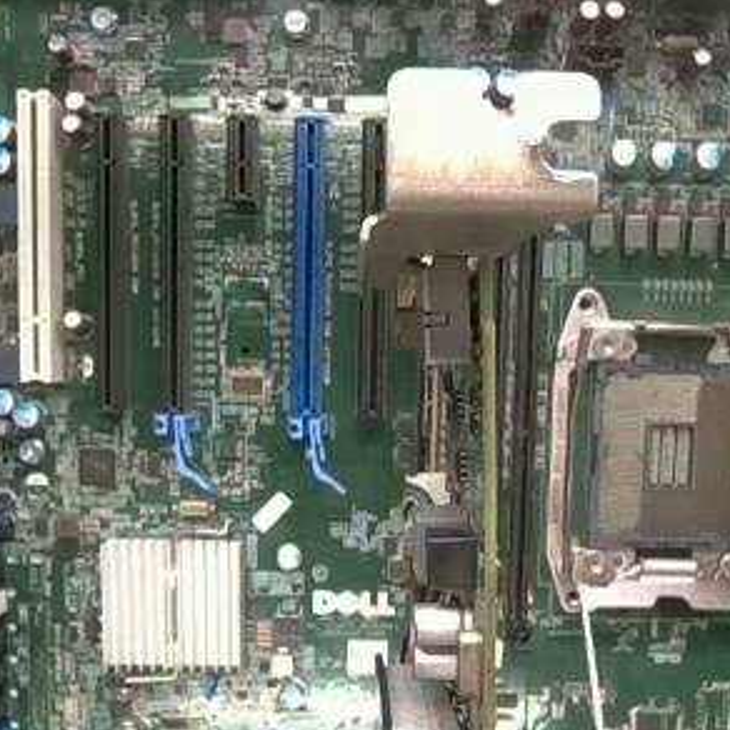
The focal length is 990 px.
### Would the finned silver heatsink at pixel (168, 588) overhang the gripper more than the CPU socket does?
No

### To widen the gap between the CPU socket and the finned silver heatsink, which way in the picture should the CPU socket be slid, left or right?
Right

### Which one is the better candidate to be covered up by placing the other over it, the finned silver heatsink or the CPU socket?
The finned silver heatsink

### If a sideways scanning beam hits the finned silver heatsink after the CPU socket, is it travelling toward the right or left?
Left

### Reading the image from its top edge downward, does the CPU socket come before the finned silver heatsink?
Yes

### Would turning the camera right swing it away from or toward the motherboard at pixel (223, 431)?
Away from

